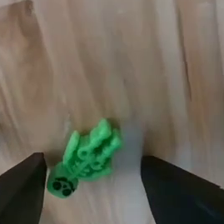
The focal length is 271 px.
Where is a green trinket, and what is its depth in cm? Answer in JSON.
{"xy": [85, 156], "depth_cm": 10.1}
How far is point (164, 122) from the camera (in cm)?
10.2
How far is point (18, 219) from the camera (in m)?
0.067
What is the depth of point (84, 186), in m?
0.116
